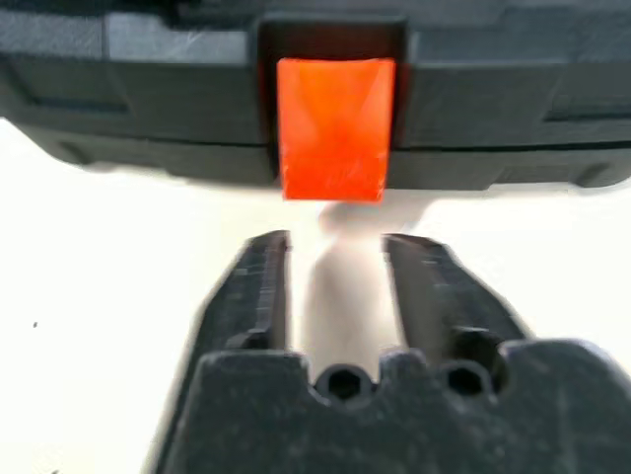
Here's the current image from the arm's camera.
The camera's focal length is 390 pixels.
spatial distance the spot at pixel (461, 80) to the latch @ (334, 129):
1.2 in
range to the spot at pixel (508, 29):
3.4 in
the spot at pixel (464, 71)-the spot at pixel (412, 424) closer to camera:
the spot at pixel (412, 424)
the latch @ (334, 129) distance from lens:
3.6 in
